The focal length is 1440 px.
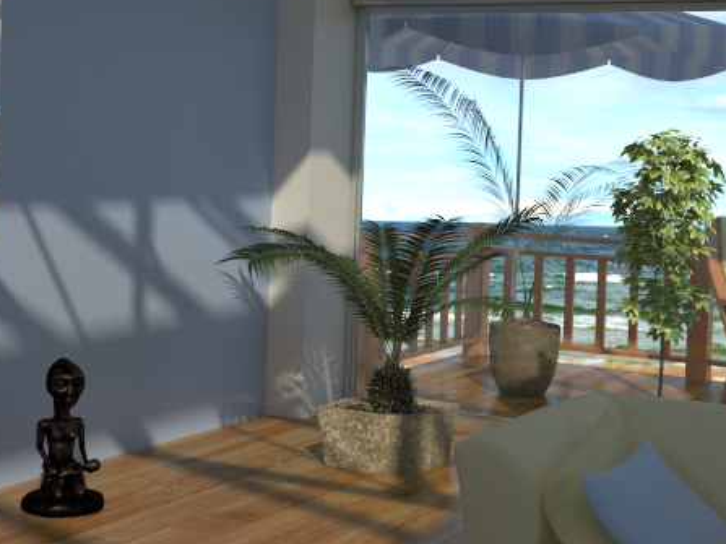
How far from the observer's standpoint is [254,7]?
6545mm

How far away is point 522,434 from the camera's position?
11.4 ft

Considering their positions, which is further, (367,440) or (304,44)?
(304,44)

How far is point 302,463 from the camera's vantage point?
5922mm

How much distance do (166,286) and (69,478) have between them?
1.23 metres

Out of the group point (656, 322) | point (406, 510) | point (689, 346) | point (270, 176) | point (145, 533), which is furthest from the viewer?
point (270, 176)

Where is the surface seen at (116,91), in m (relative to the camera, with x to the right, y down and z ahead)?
(-0.99, -0.72, 5.73)

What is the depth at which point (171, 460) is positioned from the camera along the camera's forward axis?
5893 mm

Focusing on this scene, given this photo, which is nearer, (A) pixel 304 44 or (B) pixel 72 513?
(B) pixel 72 513

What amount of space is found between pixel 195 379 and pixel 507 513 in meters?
3.23

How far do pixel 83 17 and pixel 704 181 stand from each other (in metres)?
2.51

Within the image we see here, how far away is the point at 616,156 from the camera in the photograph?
642cm

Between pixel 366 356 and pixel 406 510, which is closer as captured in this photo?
pixel 406 510

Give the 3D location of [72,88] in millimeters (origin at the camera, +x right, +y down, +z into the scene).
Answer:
(-1118, -705, 5491)

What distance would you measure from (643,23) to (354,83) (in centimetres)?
147

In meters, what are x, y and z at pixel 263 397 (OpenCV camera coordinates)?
(-0.47, 0.59, 6.89)

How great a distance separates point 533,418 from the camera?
11.9 feet

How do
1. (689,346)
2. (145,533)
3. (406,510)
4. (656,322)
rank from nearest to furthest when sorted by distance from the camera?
(145,533) → (406,510) → (656,322) → (689,346)

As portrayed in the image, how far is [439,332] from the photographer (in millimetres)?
6907

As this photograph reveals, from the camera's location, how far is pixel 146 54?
19.3 feet

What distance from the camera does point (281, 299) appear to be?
269 inches

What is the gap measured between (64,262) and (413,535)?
67.6 inches

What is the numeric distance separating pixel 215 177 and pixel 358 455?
1.43 m
